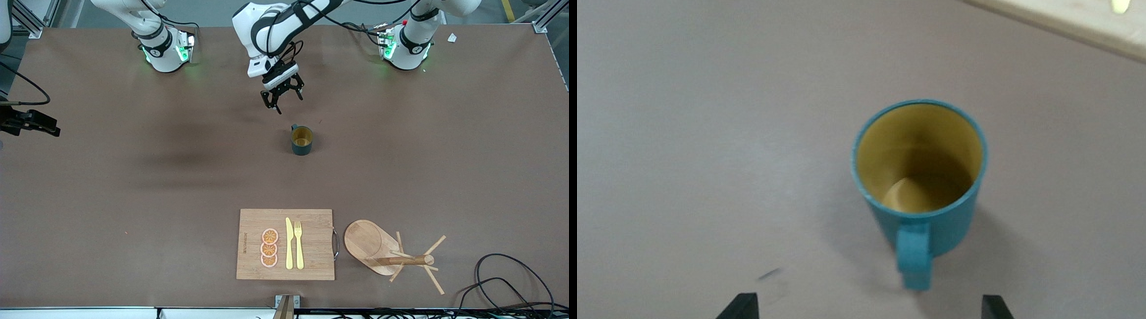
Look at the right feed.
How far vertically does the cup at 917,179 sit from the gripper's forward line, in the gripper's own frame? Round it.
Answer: up by 4 cm
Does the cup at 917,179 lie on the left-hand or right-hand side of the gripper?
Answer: right
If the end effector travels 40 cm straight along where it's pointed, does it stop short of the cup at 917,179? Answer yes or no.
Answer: no
